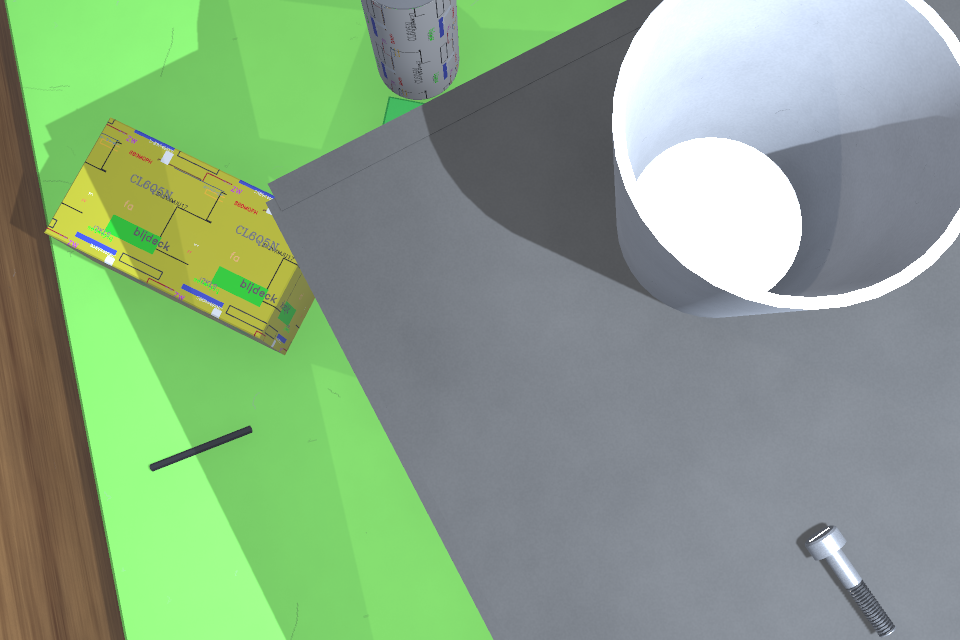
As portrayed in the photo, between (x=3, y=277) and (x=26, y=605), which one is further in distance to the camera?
(x=3, y=277)

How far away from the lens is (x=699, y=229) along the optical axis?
33.3 cm

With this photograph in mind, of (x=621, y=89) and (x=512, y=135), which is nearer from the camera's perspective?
(x=621, y=89)

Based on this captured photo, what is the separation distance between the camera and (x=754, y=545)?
320 millimetres

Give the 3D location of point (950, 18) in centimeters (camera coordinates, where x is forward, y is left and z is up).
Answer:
(34.9, -16.3, 10.4)

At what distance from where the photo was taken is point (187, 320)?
2.065 feet

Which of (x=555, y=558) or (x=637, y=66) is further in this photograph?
(x=555, y=558)

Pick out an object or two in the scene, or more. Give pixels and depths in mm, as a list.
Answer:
- cup (786,152): 328 mm
- bolt (848,576): 310 mm

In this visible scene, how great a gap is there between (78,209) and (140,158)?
4.4 centimetres

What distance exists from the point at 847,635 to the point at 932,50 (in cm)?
17.8

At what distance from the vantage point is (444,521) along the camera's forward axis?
1.055 feet

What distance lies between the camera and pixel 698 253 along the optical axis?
33.1 cm

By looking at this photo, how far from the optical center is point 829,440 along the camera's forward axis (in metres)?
0.326

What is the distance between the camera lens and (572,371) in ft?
1.080

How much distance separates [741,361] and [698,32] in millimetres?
111

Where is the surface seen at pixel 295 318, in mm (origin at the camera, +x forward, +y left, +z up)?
(608, 111, 1)

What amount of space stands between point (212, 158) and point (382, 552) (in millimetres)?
271

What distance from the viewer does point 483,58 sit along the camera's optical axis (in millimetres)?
657
